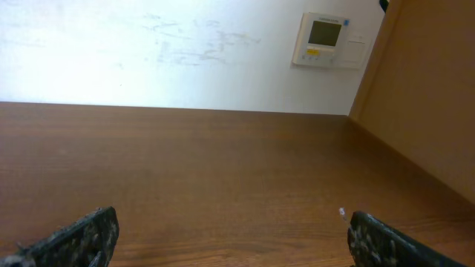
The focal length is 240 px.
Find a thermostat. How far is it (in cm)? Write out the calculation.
Location: (323, 28)
Endpoints: (315, 66), (326, 15)
Span in pixels = √((326 - 315)² + (66 - 15)²) = 52 px
Real span ≈ 12.7 cm
Distance = focal length × real span / span in pixels = 240 × 12.7 / 52 = 58.6 cm
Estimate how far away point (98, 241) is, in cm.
8.2
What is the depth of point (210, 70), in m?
0.591
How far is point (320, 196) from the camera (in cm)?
39.6
